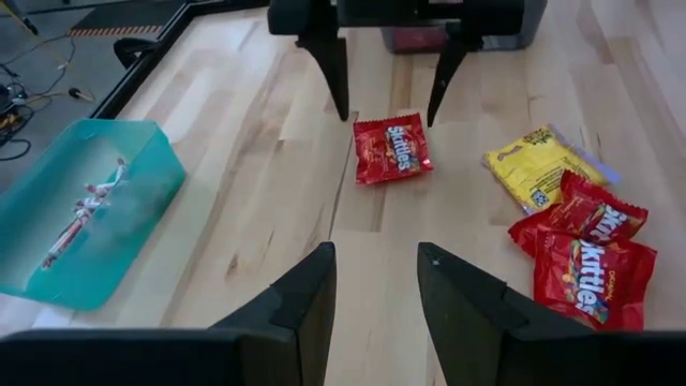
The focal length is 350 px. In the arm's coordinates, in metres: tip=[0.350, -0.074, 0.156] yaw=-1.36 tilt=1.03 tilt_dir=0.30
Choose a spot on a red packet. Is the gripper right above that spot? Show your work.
Red packet: at (391, 149)
Spot straight below the gripper: (400, 372)
Error right in the image ≈ 0.012 m (as if seen from straight overhead; perspective puts the point's pixel left of the landing spot)
Error up in the image ≈ 0.189 m
Image right, in the arm's axes = (cos(yaw), sin(yaw)) = (cos(-1.36), sin(-1.36)) = (0.209, -0.978)
Image up, in the arm's axes = (-sin(yaw), cos(yaw)) = (0.978, 0.209)
Move = error right * image right + error up * image up = 0.012 * (0.209, -0.978) + 0.189 * (0.978, 0.209) = (0.187, 0.028) m
Target = tip + move = (0.350, -0.074) + (0.187, 0.028) = (0.537, -0.046) m
Distance to move = sqrt(0.187^2 + 0.028^2) = 0.189 m
Lined up (within 0.02 m)? 0.189 >= 0.02, so no
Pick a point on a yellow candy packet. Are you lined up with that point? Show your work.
Yellow candy packet: at (530, 162)
Spot straight below the gripper: (400, 372)
Error right in the image ≈ 0.124 m
Error up in the image ≈ 0.149 m
Image right, in the arm's axes = (cos(yaw), sin(yaw)) = (cos(-1.36), sin(-1.36)) = (0.209, -0.978)
Image up, in the arm's axes = (-sin(yaw), cos(yaw)) = (0.978, 0.209)
Move = error right * image right + error up * image up = 0.124 * (0.209, -0.978) + 0.149 * (0.978, 0.209) = (0.172, -0.090) m
Target = tip + move = (0.350, -0.074) + (0.172, -0.090) = (0.522, -0.164) m
Distance to move = sqrt(0.172^2 + (-0.090)^2) = 0.194 m
Lined up (within 0.02 m)? 0.194 >= 0.02, so no
